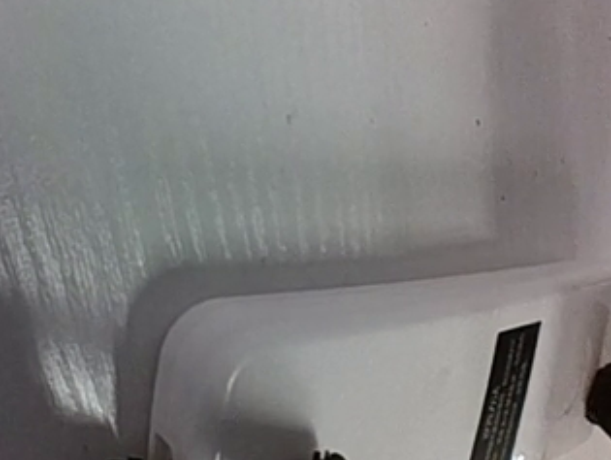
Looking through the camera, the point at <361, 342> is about 4.0 inches away.
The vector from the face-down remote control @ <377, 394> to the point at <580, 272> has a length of 2.8 inches.
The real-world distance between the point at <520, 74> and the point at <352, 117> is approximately 2.2 inches.
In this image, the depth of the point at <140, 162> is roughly 3.7 inches.
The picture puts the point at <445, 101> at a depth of 5.2 inches.
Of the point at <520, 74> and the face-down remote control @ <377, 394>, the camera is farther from the point at <520, 74>.
